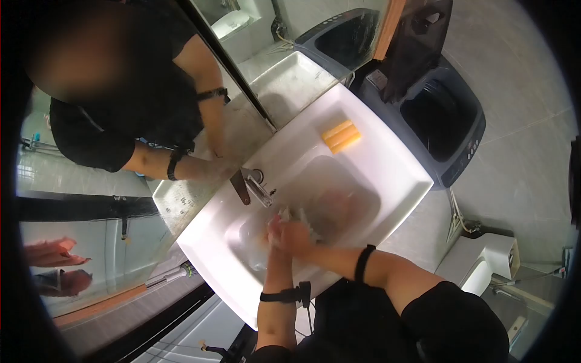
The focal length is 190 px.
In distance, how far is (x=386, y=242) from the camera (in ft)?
4.109

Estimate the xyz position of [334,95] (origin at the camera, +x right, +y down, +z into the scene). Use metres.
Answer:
(0.109, -0.278, 0.546)

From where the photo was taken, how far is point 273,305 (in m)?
0.358

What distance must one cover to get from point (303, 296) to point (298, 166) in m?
0.385

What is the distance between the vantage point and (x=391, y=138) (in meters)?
0.515

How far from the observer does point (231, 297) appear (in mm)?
544

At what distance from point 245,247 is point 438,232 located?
150.7 centimetres

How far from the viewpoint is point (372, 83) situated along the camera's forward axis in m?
0.496

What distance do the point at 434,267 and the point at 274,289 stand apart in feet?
4.848

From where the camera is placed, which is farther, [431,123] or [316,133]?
[431,123]

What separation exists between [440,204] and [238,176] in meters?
1.561

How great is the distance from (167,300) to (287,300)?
1079 millimetres

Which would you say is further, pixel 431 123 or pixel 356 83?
pixel 431 123

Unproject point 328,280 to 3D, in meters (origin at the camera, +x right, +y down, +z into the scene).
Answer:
(0.083, 0.291, 0.492)

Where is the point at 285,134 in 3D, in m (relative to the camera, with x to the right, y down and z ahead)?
(-0.045, -0.148, 0.564)

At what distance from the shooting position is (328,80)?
543 mm

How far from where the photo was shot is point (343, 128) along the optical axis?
531mm

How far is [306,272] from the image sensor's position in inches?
22.73

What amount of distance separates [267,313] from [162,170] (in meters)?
0.459

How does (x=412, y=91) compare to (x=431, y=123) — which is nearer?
(x=412, y=91)

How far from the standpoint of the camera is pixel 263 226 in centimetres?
62.3
